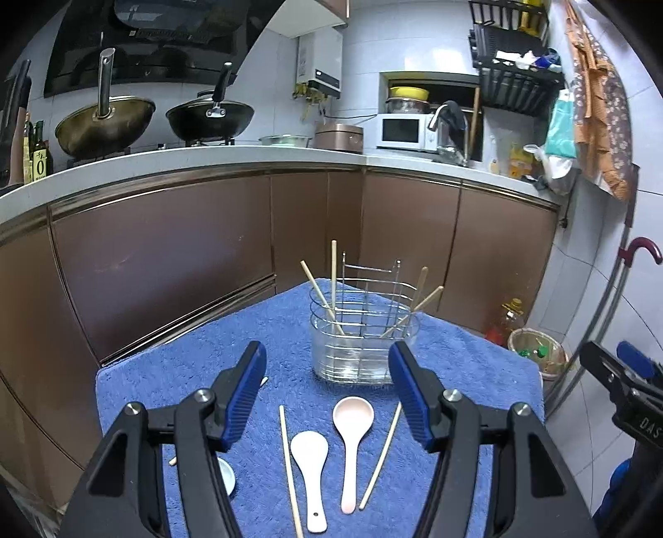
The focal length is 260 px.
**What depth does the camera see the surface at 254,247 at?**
It's 676 mm away.

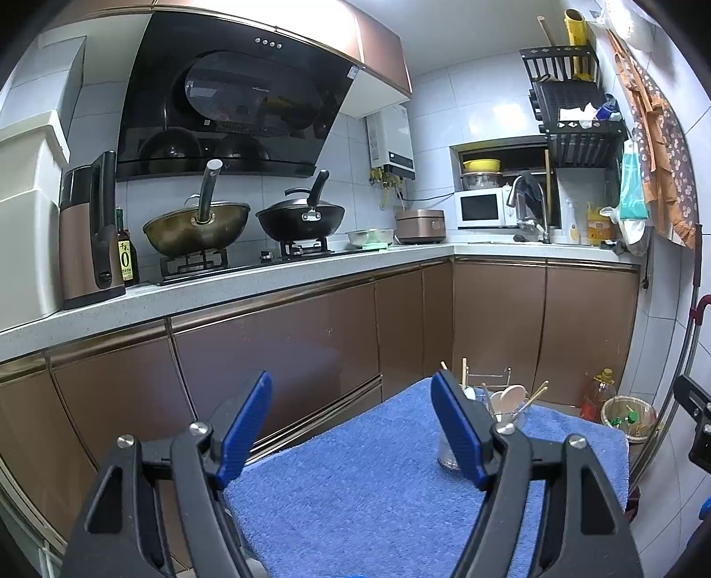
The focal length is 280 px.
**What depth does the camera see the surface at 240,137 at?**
It's 836 mm away.

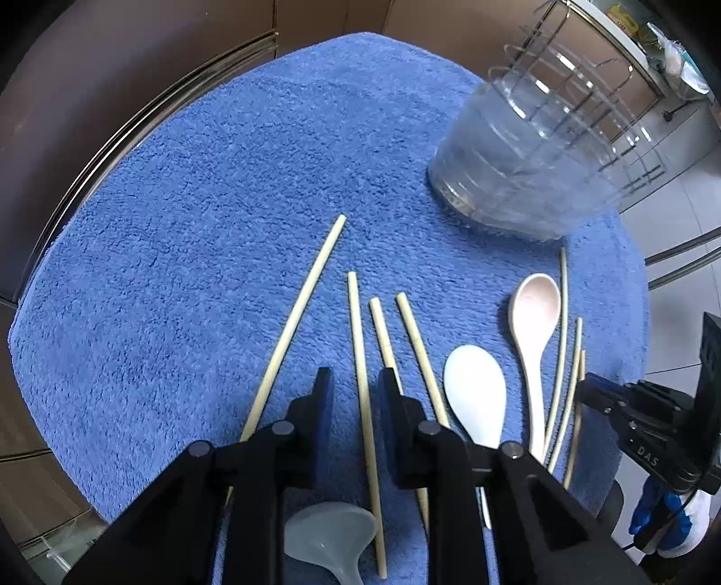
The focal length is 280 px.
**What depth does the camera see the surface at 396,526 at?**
It's 122 mm away.

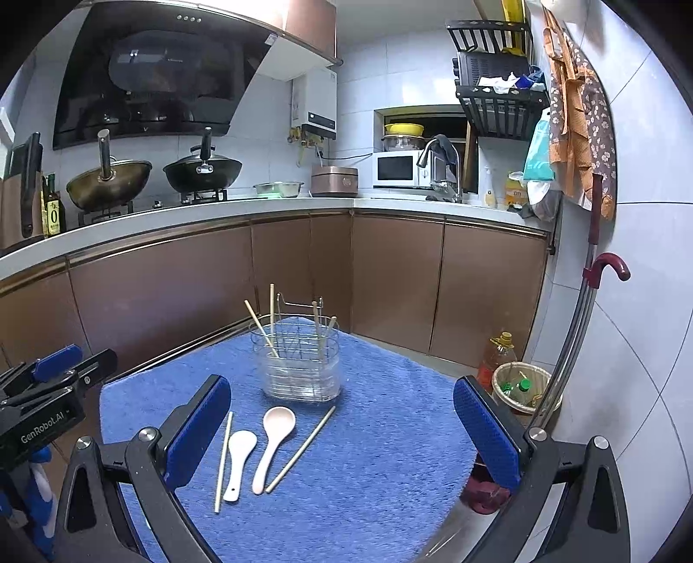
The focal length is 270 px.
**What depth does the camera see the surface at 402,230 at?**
It's 1121 mm away.

